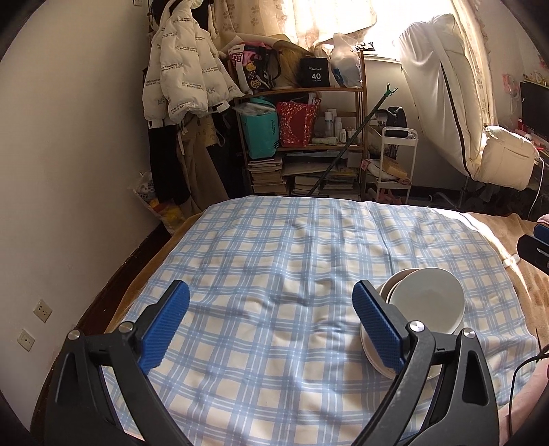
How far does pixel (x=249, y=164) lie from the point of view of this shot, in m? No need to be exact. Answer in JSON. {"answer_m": 1.16}
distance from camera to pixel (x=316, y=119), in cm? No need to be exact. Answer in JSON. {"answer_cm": 109}
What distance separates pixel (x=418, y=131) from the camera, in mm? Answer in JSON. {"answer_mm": 1078}
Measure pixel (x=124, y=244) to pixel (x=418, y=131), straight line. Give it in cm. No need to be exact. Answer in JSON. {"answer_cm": 198}
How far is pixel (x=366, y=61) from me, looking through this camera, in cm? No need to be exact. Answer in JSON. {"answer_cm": 91}
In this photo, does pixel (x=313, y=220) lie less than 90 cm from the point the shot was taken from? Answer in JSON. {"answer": true}
